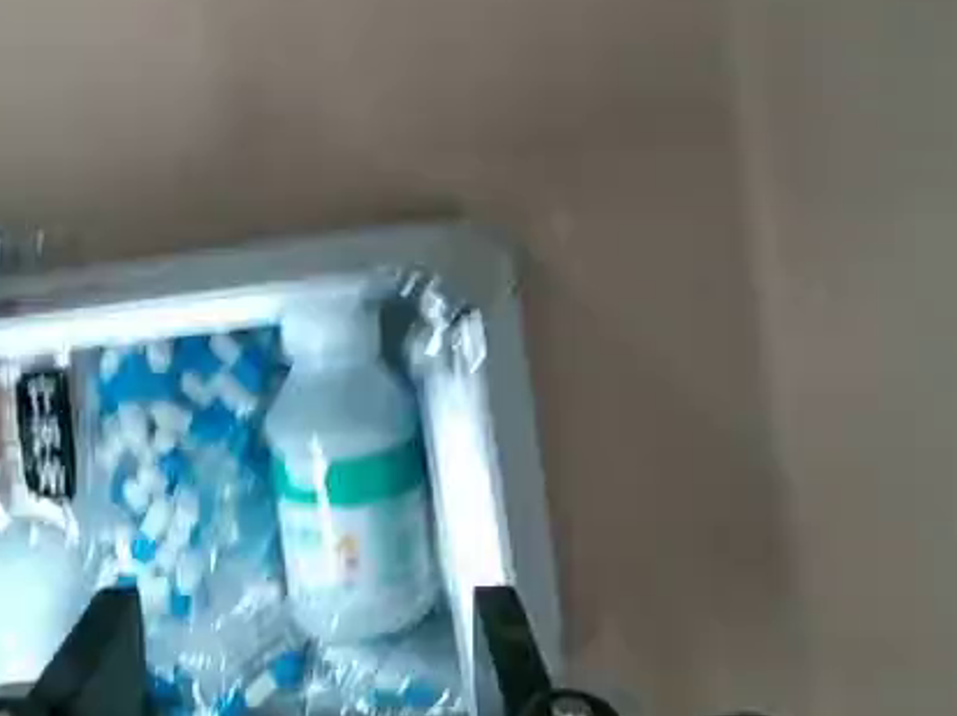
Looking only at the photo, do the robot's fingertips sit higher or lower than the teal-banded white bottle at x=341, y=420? lower
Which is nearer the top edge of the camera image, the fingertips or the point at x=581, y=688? the fingertips
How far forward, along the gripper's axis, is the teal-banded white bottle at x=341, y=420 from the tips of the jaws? 3.7 inches
